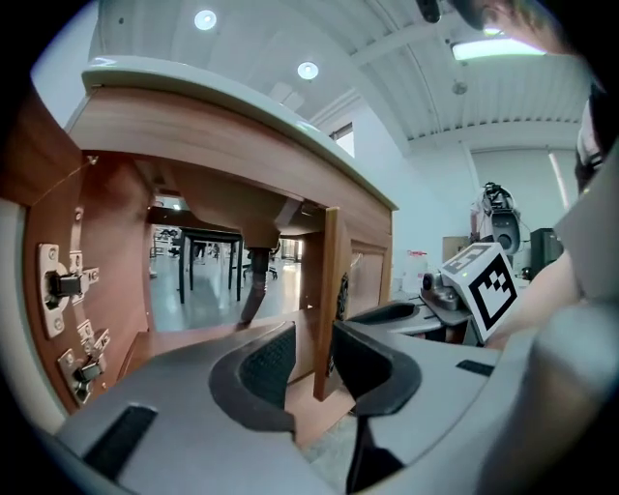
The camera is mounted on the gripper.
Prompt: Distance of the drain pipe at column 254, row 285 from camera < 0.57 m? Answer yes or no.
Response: yes

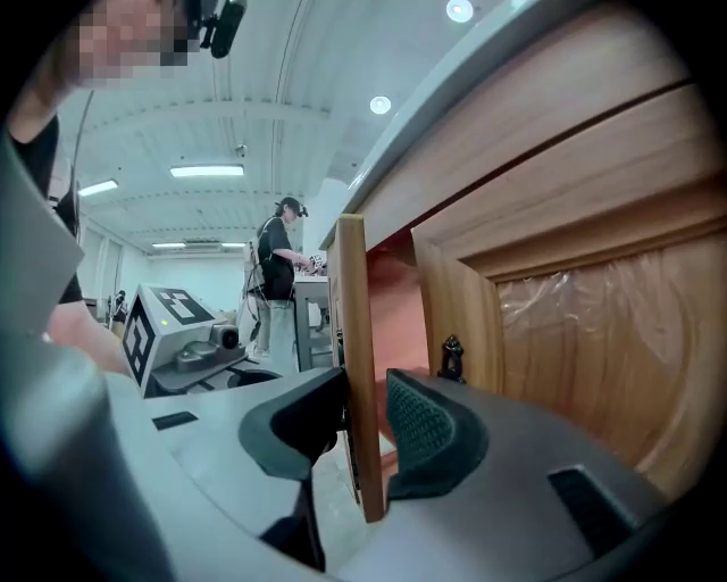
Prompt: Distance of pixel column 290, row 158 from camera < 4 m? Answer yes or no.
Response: yes

